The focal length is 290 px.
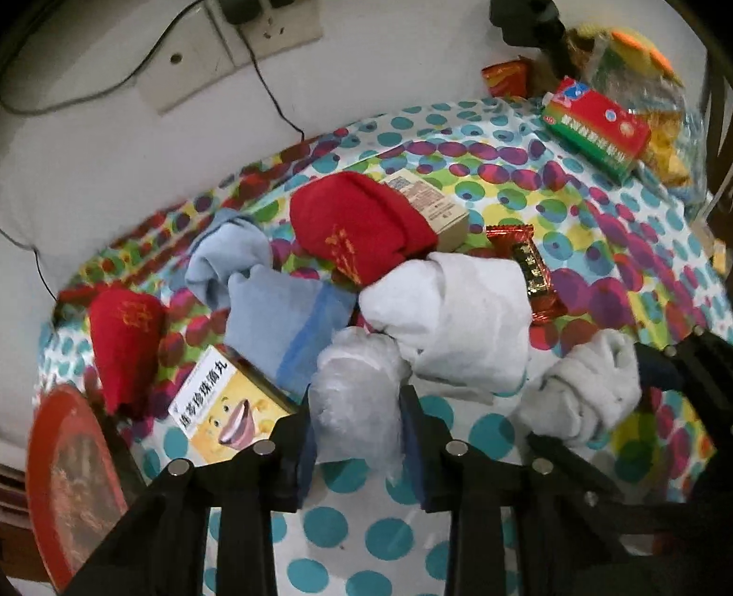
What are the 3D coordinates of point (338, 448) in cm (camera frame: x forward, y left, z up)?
(10.1, 1.1, -5.8)

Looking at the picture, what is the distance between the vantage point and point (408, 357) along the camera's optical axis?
0.123 meters

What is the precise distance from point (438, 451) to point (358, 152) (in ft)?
0.822

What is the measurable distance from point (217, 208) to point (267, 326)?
18.9cm

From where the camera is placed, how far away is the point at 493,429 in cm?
12.4

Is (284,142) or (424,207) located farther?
(284,142)

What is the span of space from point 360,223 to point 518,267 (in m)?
0.079

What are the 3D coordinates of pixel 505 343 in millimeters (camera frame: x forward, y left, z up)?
(111, -59, -19)

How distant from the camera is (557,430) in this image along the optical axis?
9.6 centimetres

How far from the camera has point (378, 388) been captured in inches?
4.18

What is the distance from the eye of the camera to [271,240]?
0.216m

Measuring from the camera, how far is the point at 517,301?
118 mm

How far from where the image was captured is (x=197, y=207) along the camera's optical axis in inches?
10.20

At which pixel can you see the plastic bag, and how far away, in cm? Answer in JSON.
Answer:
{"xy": [358, 409], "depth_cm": 9.9}

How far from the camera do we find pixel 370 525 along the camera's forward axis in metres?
0.111

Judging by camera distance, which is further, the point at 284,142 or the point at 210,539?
the point at 284,142

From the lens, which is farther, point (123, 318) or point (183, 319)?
point (183, 319)

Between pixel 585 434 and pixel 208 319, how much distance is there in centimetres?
23.8
